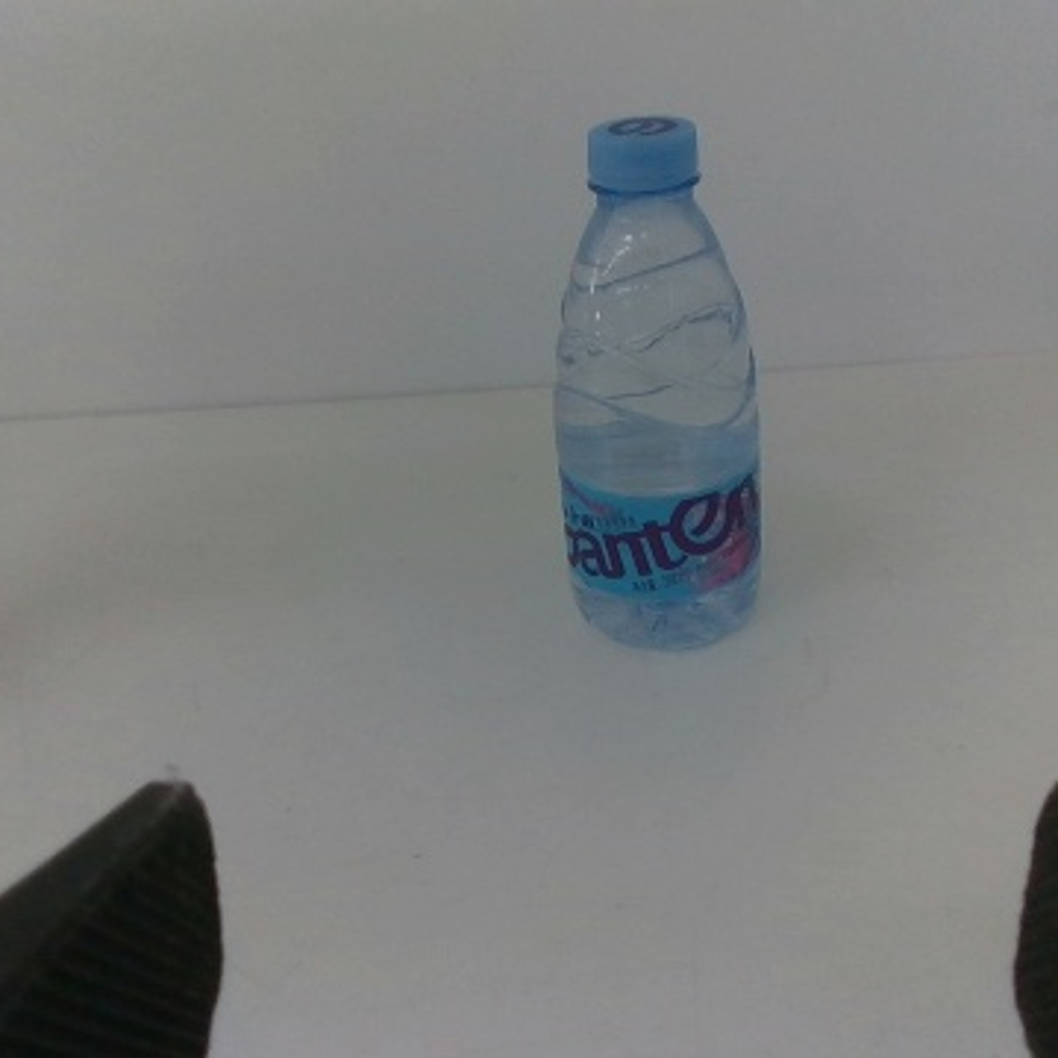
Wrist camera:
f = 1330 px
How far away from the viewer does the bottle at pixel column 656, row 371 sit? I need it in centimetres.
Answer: ~39.1 centimetres.
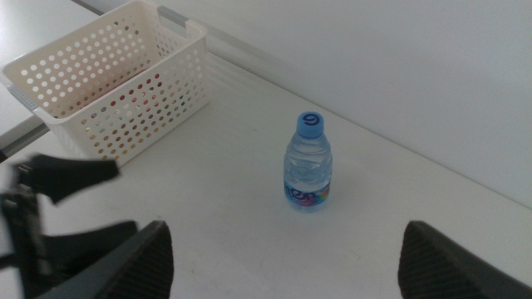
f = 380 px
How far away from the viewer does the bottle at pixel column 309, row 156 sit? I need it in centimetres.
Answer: ~45.5 centimetres.
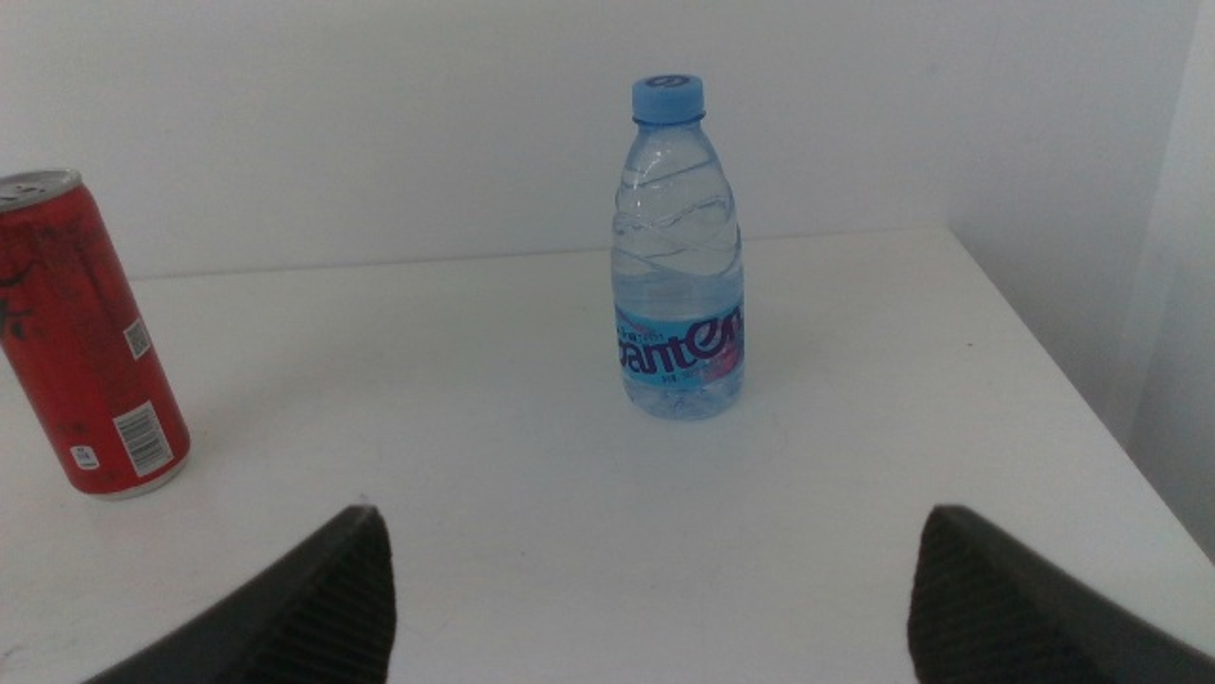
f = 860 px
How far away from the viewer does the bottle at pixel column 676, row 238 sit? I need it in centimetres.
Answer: ~39.0 centimetres.
